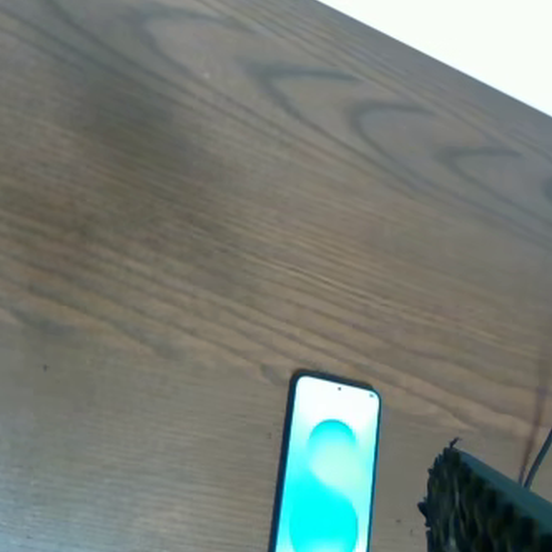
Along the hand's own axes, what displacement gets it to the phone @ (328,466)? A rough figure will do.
right by 4 in, down by 8 in and forward by 9 in
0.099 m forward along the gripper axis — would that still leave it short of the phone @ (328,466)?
yes
